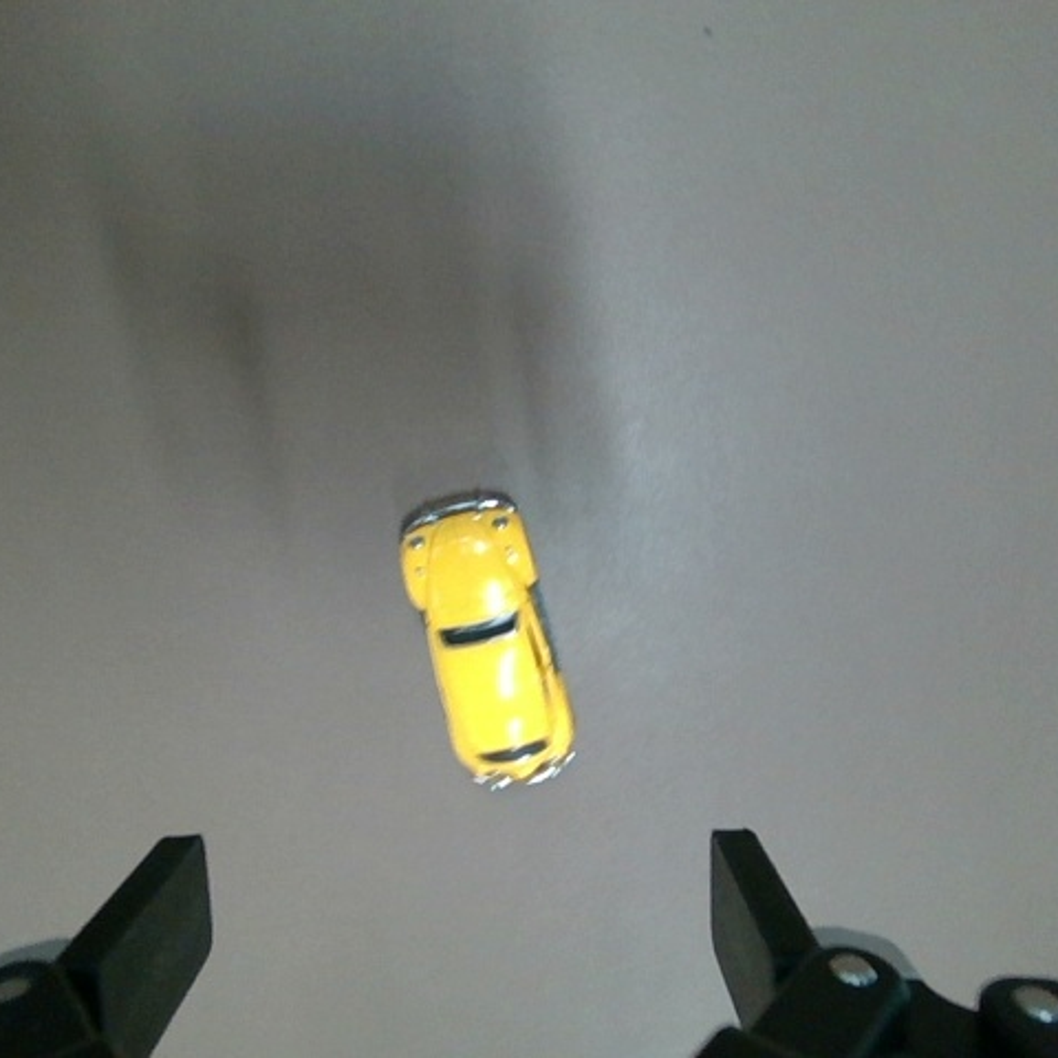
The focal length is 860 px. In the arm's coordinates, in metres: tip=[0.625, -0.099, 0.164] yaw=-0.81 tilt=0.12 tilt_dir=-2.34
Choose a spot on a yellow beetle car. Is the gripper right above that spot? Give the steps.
Yellow beetle car: at (466, 556)
Going straight down, the gripper lands at: (480, 629)
Offset right in the picture ≈ -0.005 m
Offset up in the picture ≈ 0.023 m
Picture right, in the arm's axes = (cos(yaw), sin(yaw)) = (cos(-0.81), sin(-0.81)) = (0.689, -0.724)
Picture up, in the arm's axes = (-sin(yaw), cos(yaw)) = (0.724, 0.689)
Move = offset right · picture right + offset up · picture up = -0.005 · (0.689, -0.724) + 0.023 · (0.724, 0.689) = (0.013, 0.019) m
New position = tip + move = (0.625, -0.099) + (0.013, 0.019) = (0.638, -0.080) m
Length of the move = √(0.013² + 0.019²) = 0.023 m
Lined up (within 0.02 m)? 0.023 ≥ 0.02, so no
